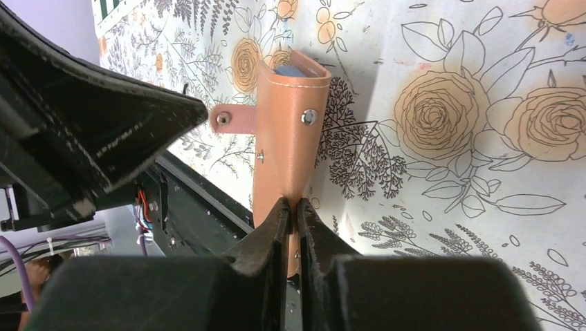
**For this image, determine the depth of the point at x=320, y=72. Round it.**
approximately 13 centimetres

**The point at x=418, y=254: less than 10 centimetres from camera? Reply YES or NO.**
NO

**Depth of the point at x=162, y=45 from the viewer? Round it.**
approximately 33 centimetres

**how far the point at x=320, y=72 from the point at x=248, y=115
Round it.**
approximately 6 centimetres

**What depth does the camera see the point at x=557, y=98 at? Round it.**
approximately 10 centimetres

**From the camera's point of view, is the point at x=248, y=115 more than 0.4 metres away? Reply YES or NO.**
NO

